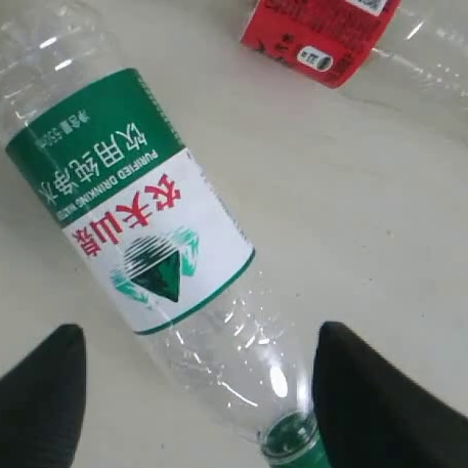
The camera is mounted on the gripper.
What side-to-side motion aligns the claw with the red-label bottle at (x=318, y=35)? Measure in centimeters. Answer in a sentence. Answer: The horizontal offset in the image from the tool tip to the red-label bottle at (x=318, y=35) is 4.3 centimetres to the right.
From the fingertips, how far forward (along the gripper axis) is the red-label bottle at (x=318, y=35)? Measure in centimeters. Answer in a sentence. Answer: The remaining forward travel before the fingers are even with the red-label bottle at (x=318, y=35) is 9.3 centimetres.
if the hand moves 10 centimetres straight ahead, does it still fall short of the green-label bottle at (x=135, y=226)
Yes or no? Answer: no
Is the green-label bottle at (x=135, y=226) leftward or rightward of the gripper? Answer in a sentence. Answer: Compared with the jaws, the green-label bottle at (x=135, y=226) is off to the left.
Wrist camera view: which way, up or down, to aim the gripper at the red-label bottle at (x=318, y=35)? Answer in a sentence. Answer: To face the red-label bottle at (x=318, y=35) head-on, the arm should shift in its camera frame up.
